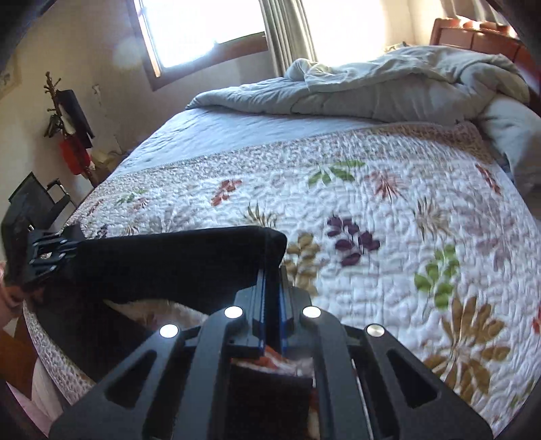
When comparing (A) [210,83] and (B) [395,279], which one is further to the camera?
(A) [210,83]

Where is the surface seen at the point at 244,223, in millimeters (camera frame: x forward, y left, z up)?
(334, 44, -1)

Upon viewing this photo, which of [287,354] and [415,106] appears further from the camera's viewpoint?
[415,106]

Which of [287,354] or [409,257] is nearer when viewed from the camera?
[287,354]

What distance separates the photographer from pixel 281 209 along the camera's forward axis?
0.337 metres

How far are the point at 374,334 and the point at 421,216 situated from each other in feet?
0.866

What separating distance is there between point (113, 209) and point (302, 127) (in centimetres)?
66.6

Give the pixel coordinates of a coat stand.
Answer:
[64,118]

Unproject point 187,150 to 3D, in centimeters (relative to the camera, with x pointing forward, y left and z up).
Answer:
(76.6, 34.8, 29.4)

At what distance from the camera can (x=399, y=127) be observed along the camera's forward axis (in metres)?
0.428

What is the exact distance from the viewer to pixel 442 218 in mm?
231

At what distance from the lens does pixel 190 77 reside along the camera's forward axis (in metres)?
1.566

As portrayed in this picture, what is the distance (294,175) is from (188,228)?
0.227 metres

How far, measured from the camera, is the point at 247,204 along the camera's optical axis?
14.61 inches

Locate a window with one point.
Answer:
(202, 24)

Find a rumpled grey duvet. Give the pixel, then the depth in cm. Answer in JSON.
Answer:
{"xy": [388, 88], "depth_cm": 42.2}

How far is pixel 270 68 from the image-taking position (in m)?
1.467

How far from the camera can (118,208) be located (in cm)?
51.4

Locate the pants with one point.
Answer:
(168, 260)

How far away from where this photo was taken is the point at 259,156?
1.721 ft

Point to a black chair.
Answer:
[30, 200]

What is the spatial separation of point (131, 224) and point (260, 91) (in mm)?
805
